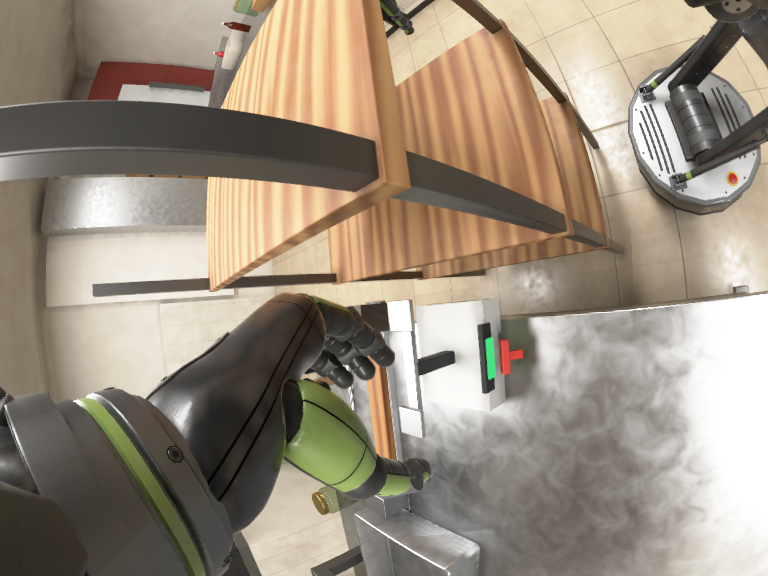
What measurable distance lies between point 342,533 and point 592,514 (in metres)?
2.530

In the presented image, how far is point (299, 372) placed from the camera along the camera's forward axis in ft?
0.345

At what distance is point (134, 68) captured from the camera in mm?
2339

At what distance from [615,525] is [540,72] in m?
1.024

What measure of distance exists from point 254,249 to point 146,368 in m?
3.440

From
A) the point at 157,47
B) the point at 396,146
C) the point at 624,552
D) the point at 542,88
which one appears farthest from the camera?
the point at 157,47

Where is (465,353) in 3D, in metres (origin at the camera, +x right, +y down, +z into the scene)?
(0.146, 0.117, 0.545)

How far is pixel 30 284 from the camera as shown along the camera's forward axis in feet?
5.636

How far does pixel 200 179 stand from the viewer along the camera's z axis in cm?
299.2

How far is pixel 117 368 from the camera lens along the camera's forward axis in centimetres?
247.1

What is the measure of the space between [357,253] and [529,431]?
64.6 centimetres

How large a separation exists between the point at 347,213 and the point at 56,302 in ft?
12.496

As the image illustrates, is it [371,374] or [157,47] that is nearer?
[371,374]

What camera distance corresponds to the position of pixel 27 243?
163.1 cm

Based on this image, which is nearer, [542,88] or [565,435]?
[565,435]

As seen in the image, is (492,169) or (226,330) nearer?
(492,169)

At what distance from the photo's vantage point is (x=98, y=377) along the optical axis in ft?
7.560

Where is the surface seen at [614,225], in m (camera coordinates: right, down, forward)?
(0.944, -0.256, 1.043)

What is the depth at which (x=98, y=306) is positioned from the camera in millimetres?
2405

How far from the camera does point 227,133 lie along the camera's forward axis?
0.137 metres

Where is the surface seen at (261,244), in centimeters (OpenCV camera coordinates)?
(-15.9, -5.6, 38.7)

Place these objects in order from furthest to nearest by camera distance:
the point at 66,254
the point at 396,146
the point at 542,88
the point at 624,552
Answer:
the point at 66,254 → the point at 542,88 → the point at 624,552 → the point at 396,146

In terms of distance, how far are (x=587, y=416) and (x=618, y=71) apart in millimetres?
1431
